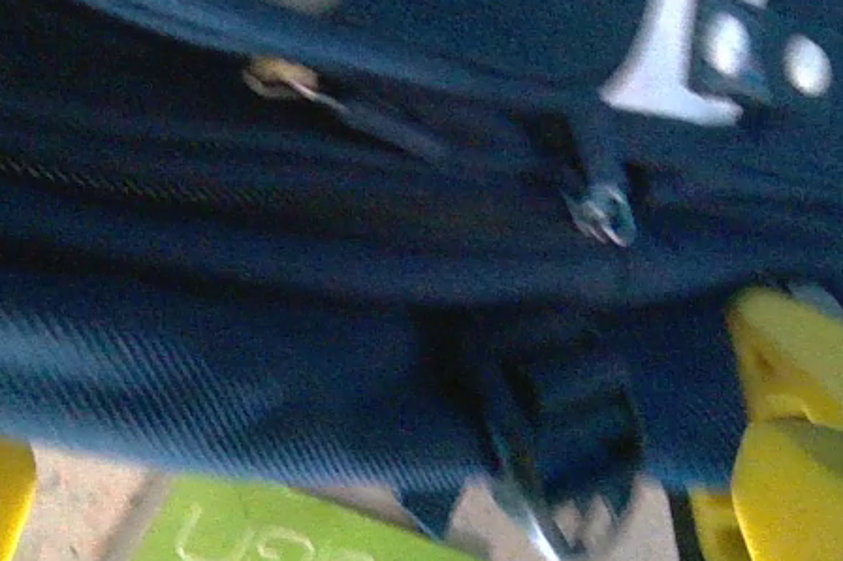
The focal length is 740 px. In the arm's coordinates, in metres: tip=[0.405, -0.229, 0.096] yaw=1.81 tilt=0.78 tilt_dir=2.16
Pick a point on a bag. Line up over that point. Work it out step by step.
Bag: pixel (83, 206)
Going straight down, the gripper lands at: (309, 408)
Offset right in the picture ≈ -0.021 m
Offset up in the picture ≈ 0.029 m
Picture right, in the arm's axes = (cos(yaw), sin(yaw)) = (cos(1.81), sin(1.81)) = (-0.237, 0.972)
Picture up, in the arm's axes = (-sin(yaw), cos(yaw)) = (-0.972, -0.237)
Move = offset right · picture right + offset up · picture up = -0.021 · (-0.237, 0.972) + 0.029 · (-0.972, -0.237) = (-0.023, -0.027) m
Target = tip + move = (0.405, -0.229) + (-0.023, -0.027) = (0.382, -0.256) m
Distance to move = √((-0.023)² + (-0.027)²) = 0.035 m
Lined up already (within 0.02 m)? 0.035 ≥ 0.02, so no
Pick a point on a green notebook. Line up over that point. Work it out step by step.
Green notebook: pixel (239, 558)
Going straight down, the gripper lands at: (309, 408)
Offset right in the picture ≈ 0.023 m, after correcting for the viewing angle (in raw pixels, the point is left of the landing spot)
Offset up in the picture ≈ -0.076 m
Picture right, in the arm's axes = (cos(yaw), sin(yaw)) = (cos(1.81), sin(1.81)) = (-0.237, 0.972)
Picture up, in the arm's axes = (-sin(yaw), cos(yaw)) = (-0.972, -0.237)
Move = offset right · picture right + offset up · picture up = 0.023 · (-0.237, 0.972) + (-0.076) · (-0.972, -0.237) = (0.068, 0.040) m
Target = tip + move = (0.405, -0.229) + (0.068, 0.040) = (0.473, -0.189) m
Distance to move = √(0.068² + 0.040²) = 0.079 m
Lined up already (within 0.02 m)? 0.079 ≥ 0.02, so no
